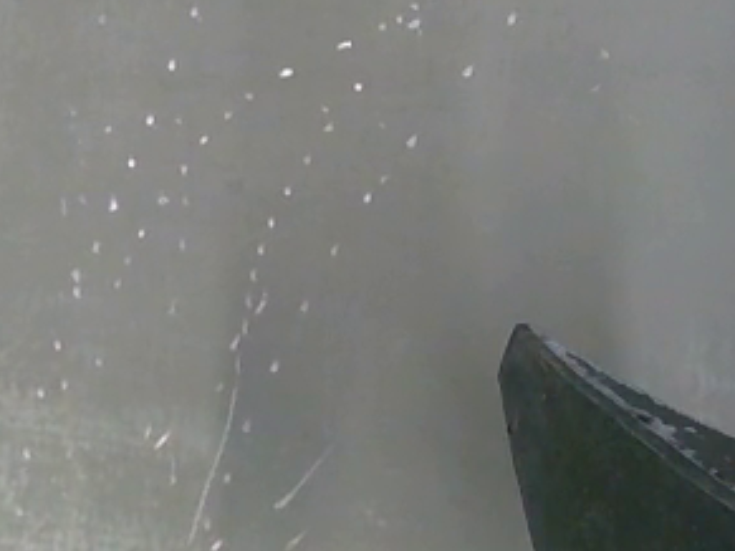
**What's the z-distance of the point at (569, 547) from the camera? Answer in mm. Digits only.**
129

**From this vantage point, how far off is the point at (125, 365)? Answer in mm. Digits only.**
243

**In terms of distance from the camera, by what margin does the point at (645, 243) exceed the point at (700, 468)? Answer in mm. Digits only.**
124

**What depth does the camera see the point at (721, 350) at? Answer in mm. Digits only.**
219

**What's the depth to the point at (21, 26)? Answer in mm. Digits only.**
259

